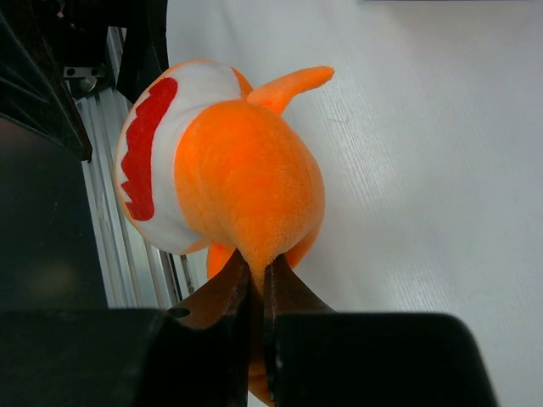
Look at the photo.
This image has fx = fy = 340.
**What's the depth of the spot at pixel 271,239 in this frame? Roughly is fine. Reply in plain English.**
Roughly 12 centimeters.

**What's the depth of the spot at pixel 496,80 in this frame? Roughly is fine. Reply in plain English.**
Roughly 34 centimeters.

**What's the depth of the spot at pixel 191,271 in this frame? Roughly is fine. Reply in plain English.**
Roughly 41 centimeters.

